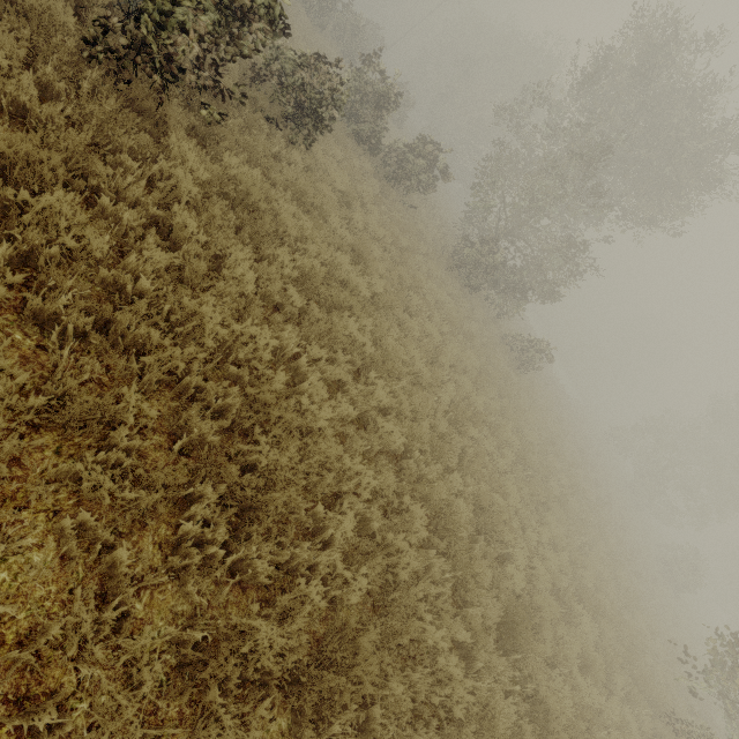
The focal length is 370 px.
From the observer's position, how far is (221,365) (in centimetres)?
468

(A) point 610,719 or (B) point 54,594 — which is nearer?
(B) point 54,594

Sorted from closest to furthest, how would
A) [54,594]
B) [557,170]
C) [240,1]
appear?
1. [54,594]
2. [240,1]
3. [557,170]

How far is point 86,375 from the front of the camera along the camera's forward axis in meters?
3.11

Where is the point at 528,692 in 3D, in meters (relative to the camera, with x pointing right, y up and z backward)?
(2.57, -5.22, -5.97)

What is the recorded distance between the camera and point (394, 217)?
14.0 metres

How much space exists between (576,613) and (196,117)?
1374 centimetres

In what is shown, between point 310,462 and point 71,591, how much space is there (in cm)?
248

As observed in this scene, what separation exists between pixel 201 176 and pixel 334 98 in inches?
236

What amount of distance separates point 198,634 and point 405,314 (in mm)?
8543

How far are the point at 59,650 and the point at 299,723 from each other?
211 centimetres

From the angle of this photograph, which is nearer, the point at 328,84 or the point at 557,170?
the point at 328,84

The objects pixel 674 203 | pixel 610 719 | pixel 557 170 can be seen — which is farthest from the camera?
pixel 674 203

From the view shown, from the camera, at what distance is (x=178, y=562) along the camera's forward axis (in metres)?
2.96

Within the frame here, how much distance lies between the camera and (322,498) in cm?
495

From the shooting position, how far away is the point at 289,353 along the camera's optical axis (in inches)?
209

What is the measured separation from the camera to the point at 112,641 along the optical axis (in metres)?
2.67

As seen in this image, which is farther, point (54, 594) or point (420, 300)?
point (420, 300)

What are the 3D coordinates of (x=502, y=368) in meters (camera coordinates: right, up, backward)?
(6.16, 0.03, -17.08)

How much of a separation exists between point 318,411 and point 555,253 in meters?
19.2

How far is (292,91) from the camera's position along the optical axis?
28.5 ft

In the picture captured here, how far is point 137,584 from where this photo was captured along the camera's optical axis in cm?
288
